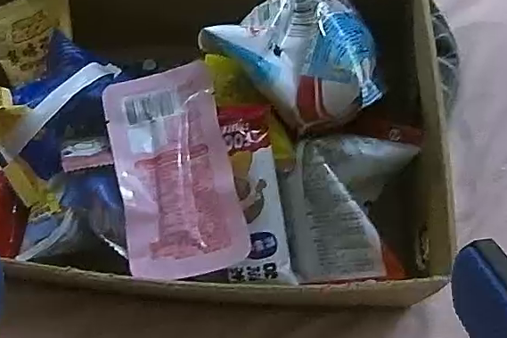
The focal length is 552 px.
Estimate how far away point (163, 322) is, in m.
0.278
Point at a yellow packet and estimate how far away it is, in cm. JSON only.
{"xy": [31, 30], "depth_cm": 34.2}
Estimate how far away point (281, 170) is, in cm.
27.8
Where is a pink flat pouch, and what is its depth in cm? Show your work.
Pixel: (173, 179)
Edge pixels: (120, 187), (230, 161)
Span in pixels = √((230 − 120)² + (187 − 161)²) = 113 px
Actual span ≈ 5.6 cm
Depth = focal length × actual span ÷ span in pixels = 552 × 5.6 ÷ 113 = 27.4 cm
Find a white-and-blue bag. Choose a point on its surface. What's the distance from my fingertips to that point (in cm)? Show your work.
Where the fingertips would meet: at (231, 241), depth ≈ 12.9 cm
White-and-blue bag: at (311, 53), depth ≈ 26.5 cm
Forward = object depth − fingertip depth = 26.5 − 12.9 = 13.6 cm
Right of the fingertips ≈ 4.0 cm
Down from the fingertips ≈ -5.4 cm
Straight-line distance = √(forward² + right² + down²) = √(13.6² + 4.0² + (-5.4)²) = 15.2 cm
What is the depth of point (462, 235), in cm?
29.9
